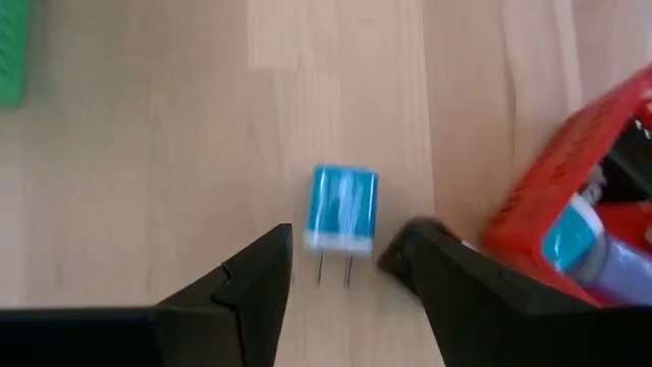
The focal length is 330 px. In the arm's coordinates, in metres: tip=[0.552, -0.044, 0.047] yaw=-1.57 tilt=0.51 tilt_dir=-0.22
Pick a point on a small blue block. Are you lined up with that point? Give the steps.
Small blue block: at (340, 225)
Spot straight below the gripper: (344, 235)
Offset right in the picture ≈ -0.001 m
Offset up in the picture ≈ 0.004 m
Picture right, in the arm's axes = (cos(yaw), sin(yaw)) = (cos(-1.57), sin(-1.57)) = (0.001, -1.000)
Picture up, in the arm's axes = (-sin(yaw), cos(yaw)) = (1.000, 0.001)
Move = offset right × picture right + offset up × picture up = -0.001 × (0.001, -1.000) + 0.004 × (1.000, 0.001) = (0.004, 0.001) m
Goal = tip + move = (0.552, -0.044) + (0.004, 0.001) = (0.556, -0.043) m
Length of the move = √(0.004² + 0.001²) = 0.004 m
Lined up (within 0.02 m)? 0.004 < 0.02, so yes
